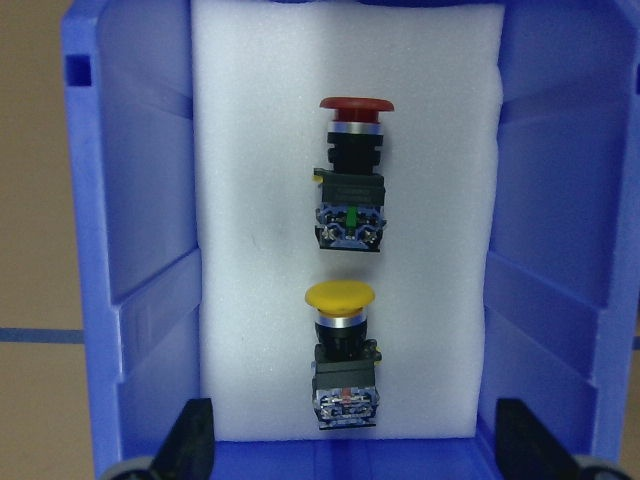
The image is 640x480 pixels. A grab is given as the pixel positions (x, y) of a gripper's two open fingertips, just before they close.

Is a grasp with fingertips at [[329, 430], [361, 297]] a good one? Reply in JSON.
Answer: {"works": false, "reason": "finger_hits_object"}

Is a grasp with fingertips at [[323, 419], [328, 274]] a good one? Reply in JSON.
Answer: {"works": false, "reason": "blocked"}

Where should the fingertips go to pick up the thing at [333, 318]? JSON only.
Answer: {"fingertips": [[293, 352], [394, 345]]}

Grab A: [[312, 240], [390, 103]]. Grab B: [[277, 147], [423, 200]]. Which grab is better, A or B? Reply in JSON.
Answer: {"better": "B", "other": "blocked"}

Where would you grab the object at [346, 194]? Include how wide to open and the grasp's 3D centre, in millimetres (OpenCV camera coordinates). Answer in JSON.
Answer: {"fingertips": [[293, 172], [400, 177]], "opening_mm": 59, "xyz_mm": [14, -37, 256]}

